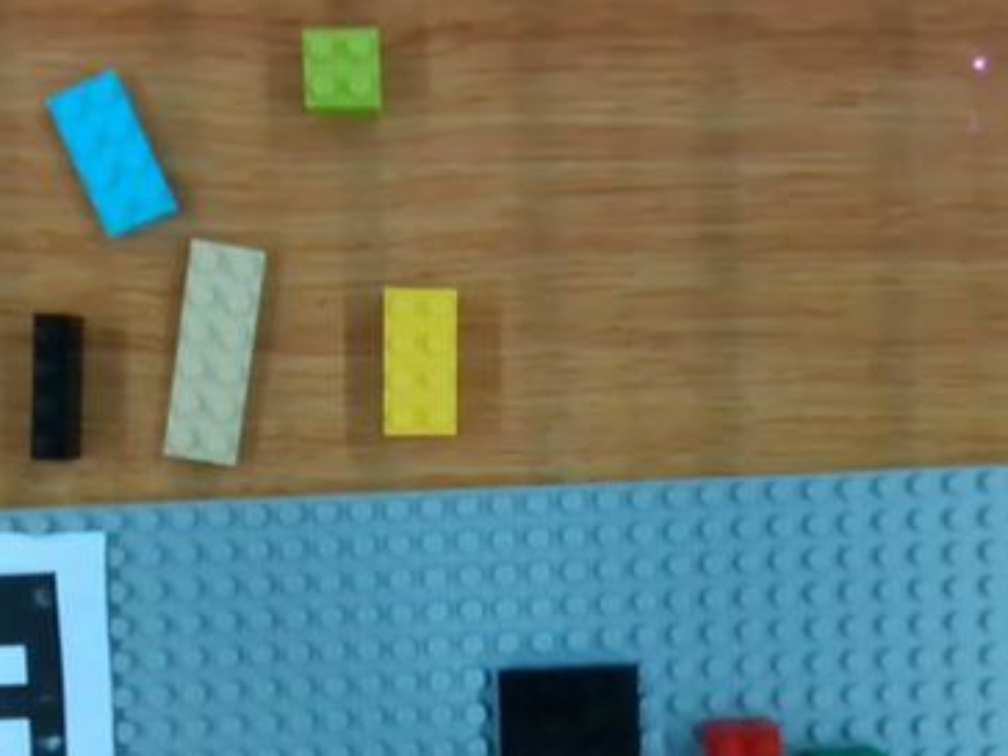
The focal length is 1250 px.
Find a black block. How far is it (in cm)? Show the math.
Position in the image: (569, 707)
Edges: (502, 739), (638, 739)
Size in pixels = 638 - 502 = 136 px
True size ≈ 3.0 cm
Depth = focal length * true size / size in pixels = 1250 * 3.0 / 136 = 27.6 cm
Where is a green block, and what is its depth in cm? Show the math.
Position in the image: (342, 51)
Edges: (306, 72), (380, 72)
Size in pixels = 380 - 306 = 74 px
True size ≈ 1.6 cm
Depth = focal length * true size / size in pixels = 1250 * 1.6 / 74 = 27.0 cm
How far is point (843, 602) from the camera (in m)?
0.288
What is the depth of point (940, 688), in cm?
28.9
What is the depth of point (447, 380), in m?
0.272
